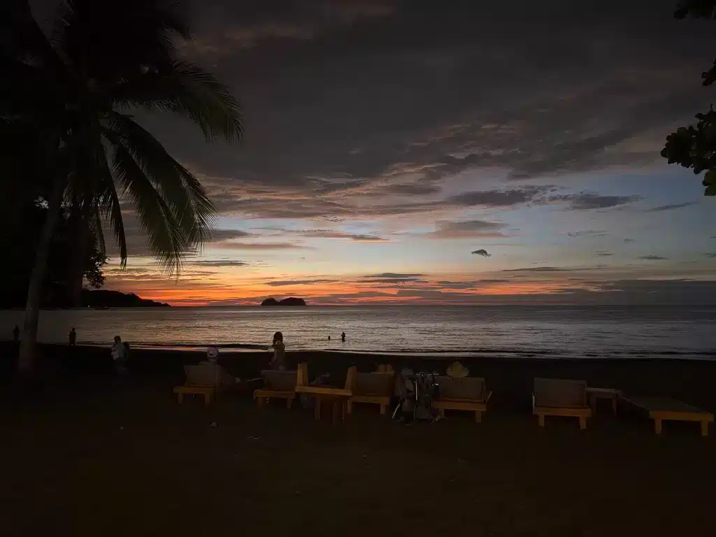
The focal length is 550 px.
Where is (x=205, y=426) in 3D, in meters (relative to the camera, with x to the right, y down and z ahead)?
(-2.40, 2.49, 8.69)

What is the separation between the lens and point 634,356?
3012cm

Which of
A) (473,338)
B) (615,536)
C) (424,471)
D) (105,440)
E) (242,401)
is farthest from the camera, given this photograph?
(473,338)

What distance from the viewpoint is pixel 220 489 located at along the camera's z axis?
5758 millimetres

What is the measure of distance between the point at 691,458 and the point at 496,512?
352 cm

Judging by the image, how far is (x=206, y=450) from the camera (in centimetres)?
727

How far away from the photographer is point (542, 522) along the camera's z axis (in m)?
4.91

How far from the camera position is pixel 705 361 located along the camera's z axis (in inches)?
873

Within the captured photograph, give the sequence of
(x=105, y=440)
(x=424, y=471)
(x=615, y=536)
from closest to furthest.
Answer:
1. (x=615, y=536)
2. (x=424, y=471)
3. (x=105, y=440)

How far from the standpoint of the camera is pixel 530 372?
17.4m

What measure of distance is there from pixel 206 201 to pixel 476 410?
6.70 meters

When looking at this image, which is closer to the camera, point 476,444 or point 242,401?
point 476,444

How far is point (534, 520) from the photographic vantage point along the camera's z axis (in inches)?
195

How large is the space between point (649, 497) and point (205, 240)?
8.68 m

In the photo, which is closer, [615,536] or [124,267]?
[615,536]

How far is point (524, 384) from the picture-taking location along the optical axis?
14297 millimetres

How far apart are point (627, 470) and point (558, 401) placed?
97.1 inches

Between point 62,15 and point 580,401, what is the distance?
1216cm

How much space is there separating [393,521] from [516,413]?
18.8ft

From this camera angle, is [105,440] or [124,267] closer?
[105,440]

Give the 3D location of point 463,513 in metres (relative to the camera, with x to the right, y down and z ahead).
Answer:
(0.98, 2.27, 5.13)

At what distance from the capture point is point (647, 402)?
9.10 metres

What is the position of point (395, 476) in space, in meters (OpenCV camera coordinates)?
(0.42, 2.34, 6.24)
